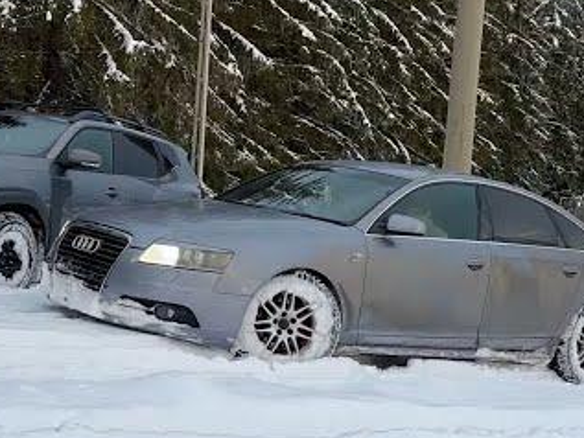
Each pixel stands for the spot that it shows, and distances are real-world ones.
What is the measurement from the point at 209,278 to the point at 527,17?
4062 centimetres

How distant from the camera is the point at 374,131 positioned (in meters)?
32.4

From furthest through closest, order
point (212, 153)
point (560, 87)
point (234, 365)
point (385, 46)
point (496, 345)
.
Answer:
1. point (560, 87)
2. point (385, 46)
3. point (212, 153)
4. point (496, 345)
5. point (234, 365)

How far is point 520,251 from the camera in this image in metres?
7.85

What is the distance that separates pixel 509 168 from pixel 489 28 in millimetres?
6750

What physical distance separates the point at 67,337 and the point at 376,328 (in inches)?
79.4

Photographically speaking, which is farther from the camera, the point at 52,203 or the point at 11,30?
the point at 11,30

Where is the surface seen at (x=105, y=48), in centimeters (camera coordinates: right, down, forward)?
(-361, -332, 2039)

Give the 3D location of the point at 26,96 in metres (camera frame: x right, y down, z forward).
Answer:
(-5.46, -2.53, 21.51)

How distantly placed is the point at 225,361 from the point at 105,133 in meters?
4.09

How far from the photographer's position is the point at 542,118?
1786 inches

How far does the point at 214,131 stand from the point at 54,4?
6.86 meters

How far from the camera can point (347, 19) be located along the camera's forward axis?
30.2m

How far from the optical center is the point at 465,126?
38.7ft

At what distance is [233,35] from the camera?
26514 mm

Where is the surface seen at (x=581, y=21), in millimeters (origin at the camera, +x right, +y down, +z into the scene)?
(13824, -9534, 52580)

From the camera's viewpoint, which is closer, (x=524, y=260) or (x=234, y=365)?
(x=234, y=365)

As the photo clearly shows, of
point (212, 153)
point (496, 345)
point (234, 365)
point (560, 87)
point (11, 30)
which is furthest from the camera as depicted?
point (560, 87)

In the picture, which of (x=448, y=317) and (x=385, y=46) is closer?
(x=448, y=317)

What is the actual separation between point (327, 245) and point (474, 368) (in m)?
1.52

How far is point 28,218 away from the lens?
8860 millimetres

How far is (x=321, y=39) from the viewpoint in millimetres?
28187

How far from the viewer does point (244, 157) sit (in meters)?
26.0
